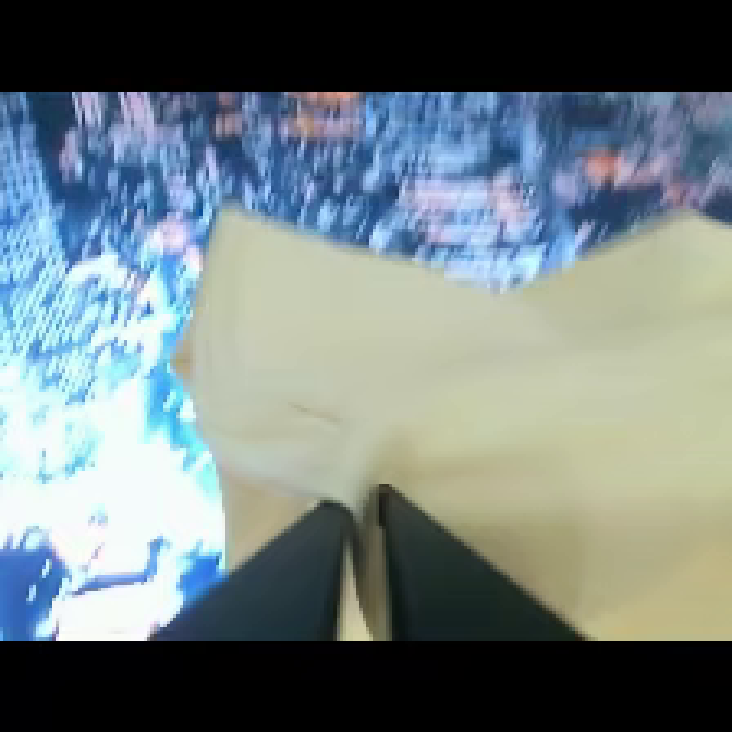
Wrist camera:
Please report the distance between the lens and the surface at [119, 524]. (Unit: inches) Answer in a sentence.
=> The range from the camera to the surface at [119, 524] is 10.4 inches.
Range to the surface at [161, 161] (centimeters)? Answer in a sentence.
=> Seen from the camera, the surface at [161, 161] lies at a depth of 31.6 centimeters.
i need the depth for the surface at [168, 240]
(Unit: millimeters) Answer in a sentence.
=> The surface at [168, 240] is at a depth of 303 millimeters.
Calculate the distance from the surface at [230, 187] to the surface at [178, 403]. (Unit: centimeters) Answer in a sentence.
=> From the surface at [230, 187] to the surface at [178, 403] it is 9.2 centimeters.
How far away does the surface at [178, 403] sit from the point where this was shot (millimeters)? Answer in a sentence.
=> From the viewpoint of this photo, the surface at [178, 403] is 281 millimeters away.
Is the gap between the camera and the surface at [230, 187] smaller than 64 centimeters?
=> Yes
